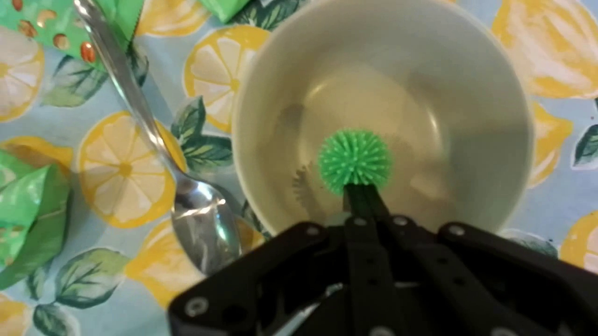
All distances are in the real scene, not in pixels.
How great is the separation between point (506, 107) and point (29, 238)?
0.908ft

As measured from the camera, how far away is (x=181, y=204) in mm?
219

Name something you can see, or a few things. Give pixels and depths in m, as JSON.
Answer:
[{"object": "spiky green ball", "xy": [354, 157], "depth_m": 0.173}, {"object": "pale bowl", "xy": [486, 107], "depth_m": 0.191}, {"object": "spoon", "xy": [205, 224], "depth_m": 0.212}]

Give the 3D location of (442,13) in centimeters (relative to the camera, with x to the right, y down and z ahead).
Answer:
(7.2, -7.9, 17.5)

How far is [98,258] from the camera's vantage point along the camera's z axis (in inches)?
9.17

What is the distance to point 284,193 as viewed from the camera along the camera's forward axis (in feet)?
0.656

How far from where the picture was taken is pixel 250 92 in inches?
6.80

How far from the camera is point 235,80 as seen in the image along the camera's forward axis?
23.8 cm

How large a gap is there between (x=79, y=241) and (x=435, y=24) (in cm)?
26.1

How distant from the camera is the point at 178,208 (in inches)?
8.61

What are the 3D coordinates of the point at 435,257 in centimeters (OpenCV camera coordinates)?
(3.9, 2.6, 9.9)

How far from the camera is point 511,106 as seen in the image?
0.178 meters

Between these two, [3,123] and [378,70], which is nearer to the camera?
[378,70]

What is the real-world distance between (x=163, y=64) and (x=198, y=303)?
20.0cm

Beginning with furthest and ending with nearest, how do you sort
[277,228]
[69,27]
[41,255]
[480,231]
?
[69,27], [41,255], [277,228], [480,231]

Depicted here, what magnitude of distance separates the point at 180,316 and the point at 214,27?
0.687 ft

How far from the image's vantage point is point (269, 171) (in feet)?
0.628

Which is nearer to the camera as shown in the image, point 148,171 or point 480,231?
point 480,231
